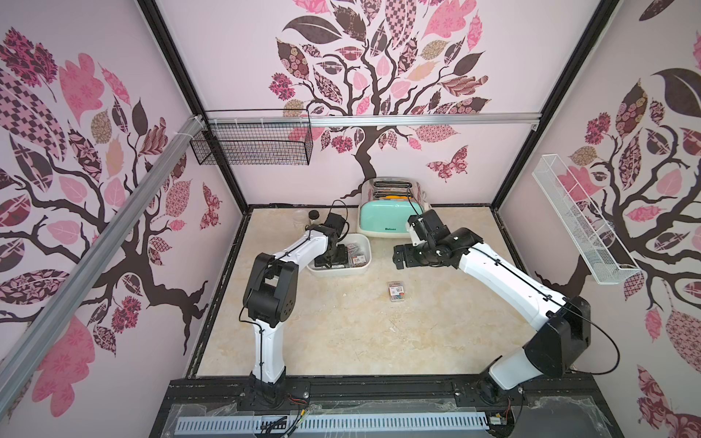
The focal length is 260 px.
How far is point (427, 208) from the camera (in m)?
1.077
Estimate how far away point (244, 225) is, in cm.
123.4
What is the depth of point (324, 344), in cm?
85.0
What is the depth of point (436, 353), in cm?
82.7
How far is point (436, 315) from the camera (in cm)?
91.3
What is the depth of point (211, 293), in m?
1.012
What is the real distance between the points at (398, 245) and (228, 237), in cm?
75.8
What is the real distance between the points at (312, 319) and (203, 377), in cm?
35.6
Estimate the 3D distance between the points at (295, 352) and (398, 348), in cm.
32.7
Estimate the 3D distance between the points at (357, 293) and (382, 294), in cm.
9.0
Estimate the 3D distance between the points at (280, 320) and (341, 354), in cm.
37.0
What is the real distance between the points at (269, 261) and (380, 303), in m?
0.507
